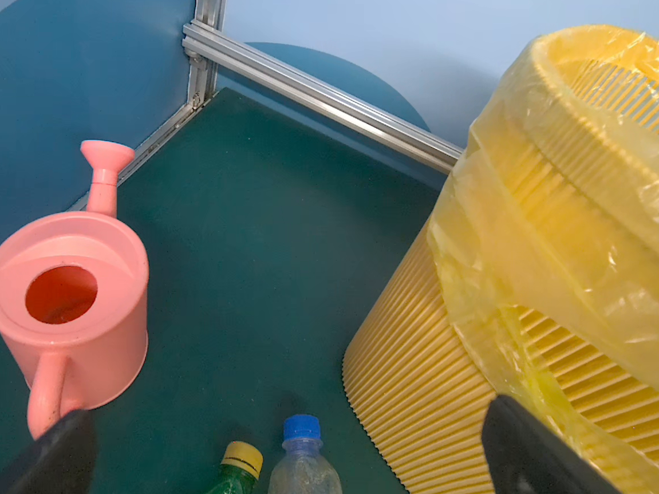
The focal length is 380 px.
Input: To shift the view from the green bottle at (235, 475) toward the pink watering can at (74, 291), should the camera pan right or left?
Output: Left.
Input: From the camera's perspective, should a hand pushing the pink watering can at (74, 291) sideways away from the gripper start on its right or left side?
Output: Right.
